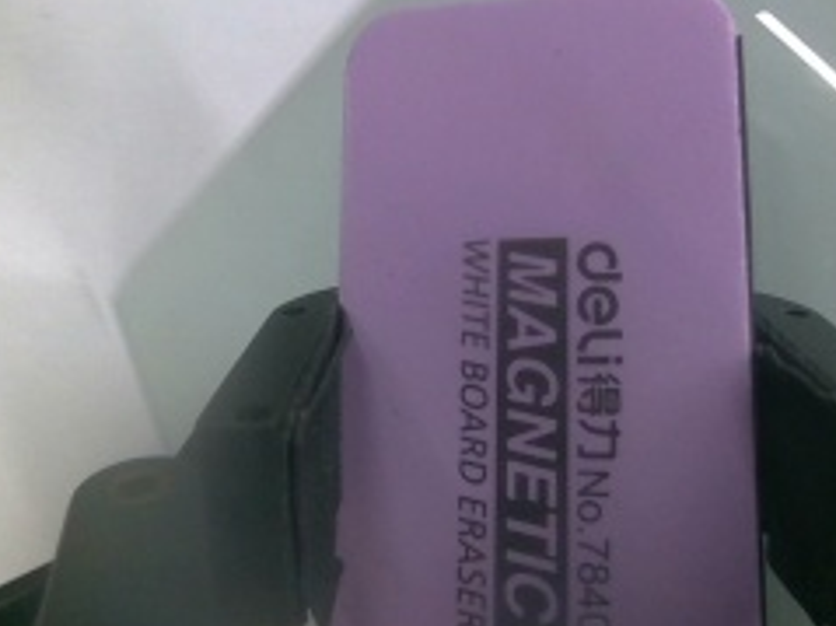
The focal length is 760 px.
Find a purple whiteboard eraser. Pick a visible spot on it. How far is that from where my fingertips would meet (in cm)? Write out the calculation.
Where the fingertips would meet: at (527, 344), depth ≈ 11.2 cm
Purple whiteboard eraser: at (547, 599), depth ≈ 7.5 cm
Ahead = object depth - fingertip depth = 7.5 - 11.2 = -3.7 cm
Right of the fingertips ≈ -0.1 cm
Down from the fingertips ≈ 2.3 cm
Straight-line distance = sqrt(ahead^2 + right^2 + down^2) = sqrt((-3.7)^2 + (-0.1)^2 + 2.3^2) = 4.4 cm
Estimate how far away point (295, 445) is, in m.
0.07
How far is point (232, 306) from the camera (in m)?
0.17
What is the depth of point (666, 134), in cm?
8.2
